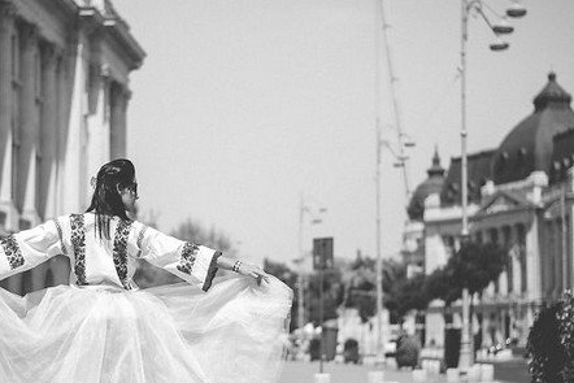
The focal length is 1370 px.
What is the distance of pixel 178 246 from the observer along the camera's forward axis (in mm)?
9034

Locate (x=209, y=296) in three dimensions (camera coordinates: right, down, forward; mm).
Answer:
(-526, 716, 9330)

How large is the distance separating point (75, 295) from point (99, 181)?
0.81 m

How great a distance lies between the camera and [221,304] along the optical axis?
30.6ft

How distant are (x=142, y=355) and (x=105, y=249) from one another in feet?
2.48

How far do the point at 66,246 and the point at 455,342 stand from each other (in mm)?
37064

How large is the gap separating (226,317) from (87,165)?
2647 inches

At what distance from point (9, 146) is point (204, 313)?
2039 inches

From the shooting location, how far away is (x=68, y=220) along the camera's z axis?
29.2 ft

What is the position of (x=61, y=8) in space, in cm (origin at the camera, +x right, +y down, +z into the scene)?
(-1139, -926, 6934)

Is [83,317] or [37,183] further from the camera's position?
[37,183]

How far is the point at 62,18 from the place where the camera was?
70454mm

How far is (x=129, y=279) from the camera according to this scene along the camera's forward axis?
355 inches

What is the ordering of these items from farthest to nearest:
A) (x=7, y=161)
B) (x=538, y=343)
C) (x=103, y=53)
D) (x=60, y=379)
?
1. (x=103, y=53)
2. (x=7, y=161)
3. (x=538, y=343)
4. (x=60, y=379)

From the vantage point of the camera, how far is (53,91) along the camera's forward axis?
6897 cm

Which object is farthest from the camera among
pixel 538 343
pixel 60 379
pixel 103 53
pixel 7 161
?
pixel 103 53

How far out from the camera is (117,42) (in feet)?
259

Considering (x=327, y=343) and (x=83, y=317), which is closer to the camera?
(x=83, y=317)

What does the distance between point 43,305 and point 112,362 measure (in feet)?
2.12

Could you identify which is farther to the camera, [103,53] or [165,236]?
[103,53]

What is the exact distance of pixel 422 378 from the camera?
38.6m

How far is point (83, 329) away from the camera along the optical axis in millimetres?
8598

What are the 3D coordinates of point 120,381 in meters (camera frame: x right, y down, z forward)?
(-1.04, 1.18, 8.53)
